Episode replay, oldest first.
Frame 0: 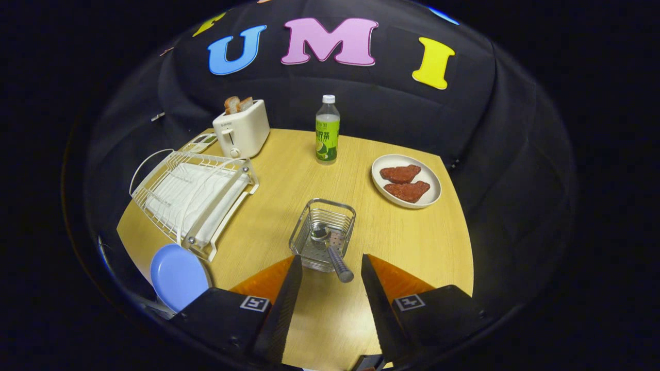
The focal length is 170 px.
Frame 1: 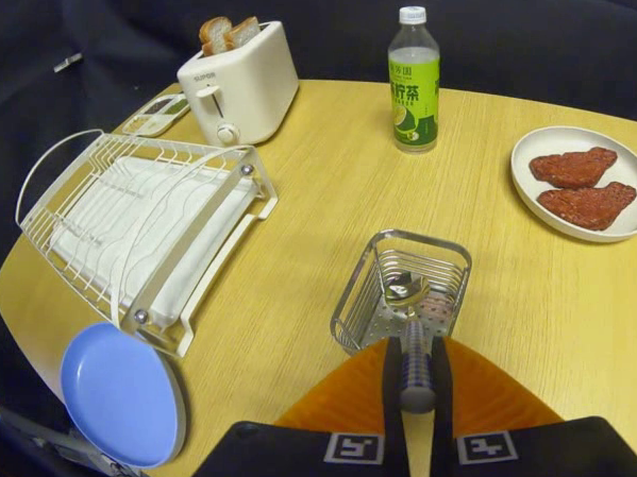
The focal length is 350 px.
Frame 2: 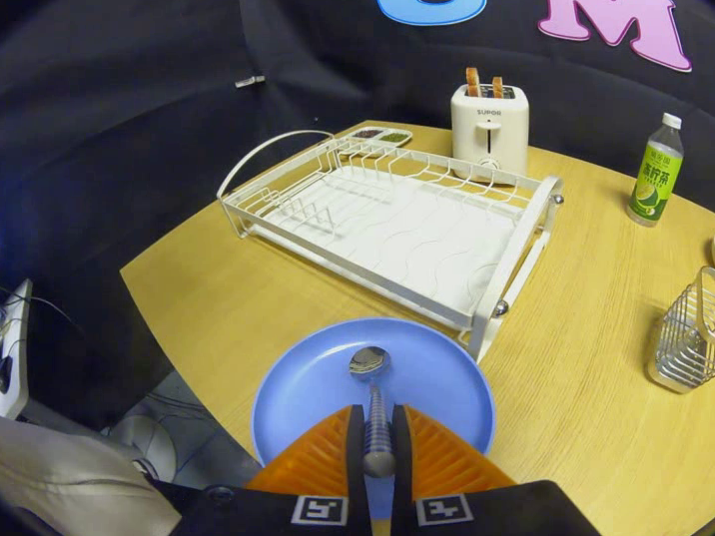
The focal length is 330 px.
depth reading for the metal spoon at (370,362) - 250 mm
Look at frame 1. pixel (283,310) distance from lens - 334 mm
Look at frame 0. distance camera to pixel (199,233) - 268 mm
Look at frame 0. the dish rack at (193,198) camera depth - 330 mm
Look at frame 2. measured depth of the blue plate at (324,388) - 247 mm
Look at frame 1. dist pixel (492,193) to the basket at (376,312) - 210 mm
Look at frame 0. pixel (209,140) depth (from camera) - 524 mm
